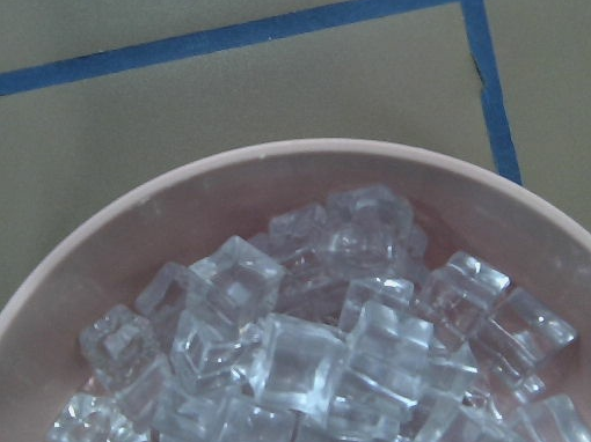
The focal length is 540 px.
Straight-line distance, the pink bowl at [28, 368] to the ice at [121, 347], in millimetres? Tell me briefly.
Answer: Looks like 35 mm.
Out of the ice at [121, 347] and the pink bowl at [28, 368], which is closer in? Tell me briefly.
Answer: Going with the pink bowl.
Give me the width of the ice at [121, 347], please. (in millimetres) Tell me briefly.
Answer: Close to 24 mm.
